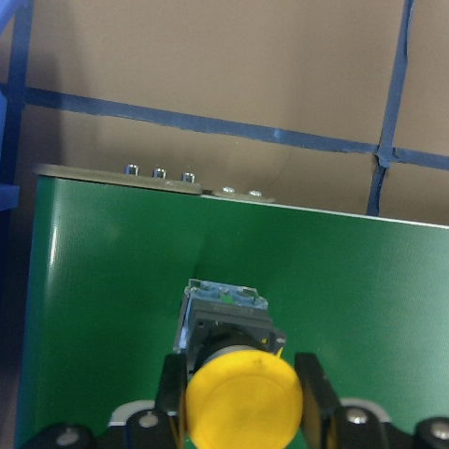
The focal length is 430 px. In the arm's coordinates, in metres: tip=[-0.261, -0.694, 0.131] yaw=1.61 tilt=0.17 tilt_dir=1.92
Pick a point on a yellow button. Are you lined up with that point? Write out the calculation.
Yellow button: at (243, 401)
Going straight down, the gripper lands at: (239, 381)
Gap right in the picture ~ -0.006 m
Gap up in the picture ~ 0.008 m (as if seen from straight overhead; perspective puts the point's pixel below the landing spot)
Picture right, in the arm's axes = (cos(yaw), sin(yaw)) = (cos(1.61), sin(1.61)) = (-0.039, 0.999)
Picture up, in the arm's axes = (-sin(yaw), cos(yaw)) = (-0.999, -0.039)
Move = gap right * picture right + gap up * picture up = -0.006 * (-0.039, 0.999) + 0.008 * (-0.999, -0.039) = (-0.008, -0.006) m
Target = tip + move = (-0.261, -0.694) + (-0.008, -0.006) = (-0.269, -0.700) m
Distance to move = sqrt((-0.008)**2 + (-0.006)**2) = 0.010 m
Lined up (within 0.02 m)? 0.010 < 0.02, so yes
